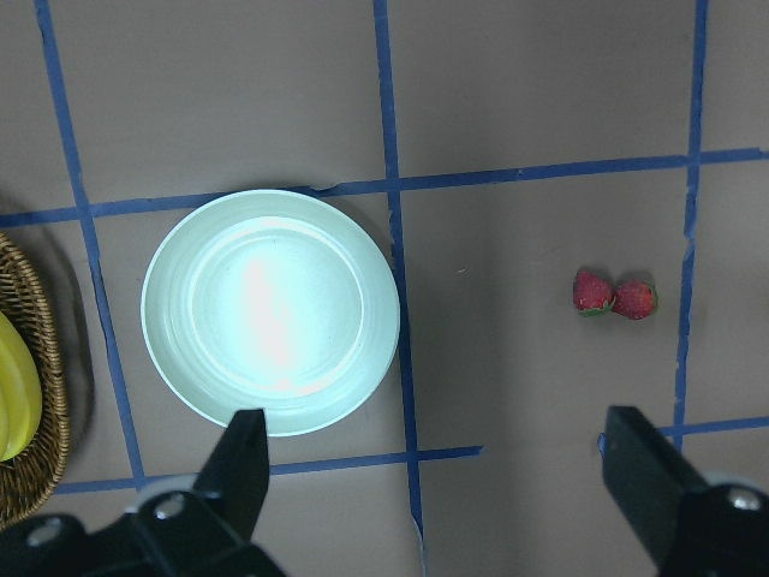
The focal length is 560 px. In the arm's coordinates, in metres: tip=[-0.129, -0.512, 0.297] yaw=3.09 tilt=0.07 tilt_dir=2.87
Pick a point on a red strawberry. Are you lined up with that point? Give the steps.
Red strawberry: at (594, 293)
Spot straight below the gripper: (393, 254)
Error right in the image ≈ 0.157 m
Error up in the image ≈ -0.031 m
Image right, in the arm's axes = (cos(yaw), sin(yaw)) = (cos(3.09), sin(3.09)) = (-0.999, 0.052)
Image up, in the arm's axes = (-sin(yaw), cos(yaw)) = (-0.052, -0.999)
Move = error right × image right + error up × image up = 0.157 × (-0.999, 0.052) + (-0.031) × (-0.052, -0.999) = (-0.155, 0.039) m
Target = tip + move = (-0.129, -0.512) + (-0.155, 0.039) = (-0.284, -0.473) m
Distance to move = √((-0.155)² + 0.039²) = 0.160 m
Lined up (within 0.02 m)? 0.160 ≥ 0.02, so no
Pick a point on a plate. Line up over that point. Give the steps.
Plate: at (270, 309)
Spot straight below the gripper: (393, 254)
Error right in the image ≈ -0.098 m
Error up in the image ≈ -0.042 m
Image right, in the arm's axes = (cos(yaw), sin(yaw)) = (cos(3.09), sin(3.09)) = (-0.999, 0.052)
Image up, in the arm's axes = (-sin(yaw), cos(yaw)) = (-0.052, -0.999)
Move = error right × image right + error up × image up = -0.098 × (-0.999, 0.052) + (-0.042) × (-0.052, -0.999) = (0.100, 0.037) m
Target = tip + move = (-0.129, -0.512) + (0.100, 0.037) = (-0.029, -0.475) m
Distance to move = √(0.100² + 0.037²) = 0.107 m
Lined up before the move (within 0.02 m)? 0.107 ≥ 0.02, so no
